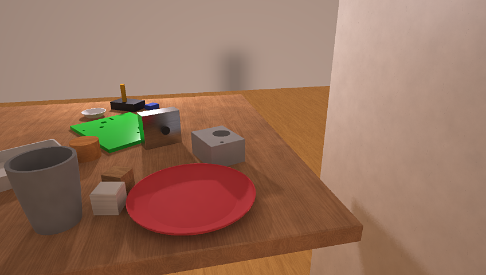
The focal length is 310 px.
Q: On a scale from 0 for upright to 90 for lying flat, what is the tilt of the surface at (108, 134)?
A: around 90 deg
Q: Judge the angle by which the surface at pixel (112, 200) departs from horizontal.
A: around 90 deg
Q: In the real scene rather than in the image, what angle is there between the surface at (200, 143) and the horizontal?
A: around 89 deg
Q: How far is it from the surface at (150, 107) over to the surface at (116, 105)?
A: around 10 cm
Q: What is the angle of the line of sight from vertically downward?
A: around 68 deg
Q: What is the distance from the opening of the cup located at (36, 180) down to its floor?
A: around 9 cm
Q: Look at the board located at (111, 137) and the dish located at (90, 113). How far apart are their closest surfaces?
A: around 3 cm
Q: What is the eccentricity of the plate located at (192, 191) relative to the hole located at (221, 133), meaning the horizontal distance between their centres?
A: around 17 cm
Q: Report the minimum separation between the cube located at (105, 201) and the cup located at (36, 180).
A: around 1 cm
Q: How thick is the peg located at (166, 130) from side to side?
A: around 2 cm
